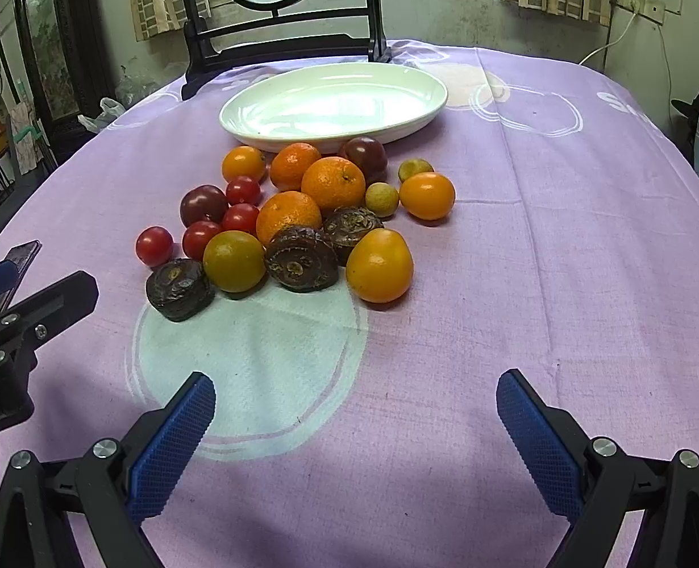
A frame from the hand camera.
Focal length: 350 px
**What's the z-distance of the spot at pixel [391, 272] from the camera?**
roughly 18.4 cm

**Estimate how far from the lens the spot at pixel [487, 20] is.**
roughly 81.2 cm

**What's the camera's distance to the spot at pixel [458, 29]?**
roughly 86.6 cm

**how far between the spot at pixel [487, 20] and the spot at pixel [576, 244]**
roughly 103.7 cm

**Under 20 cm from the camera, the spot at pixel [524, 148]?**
no

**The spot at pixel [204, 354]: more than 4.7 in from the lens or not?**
yes

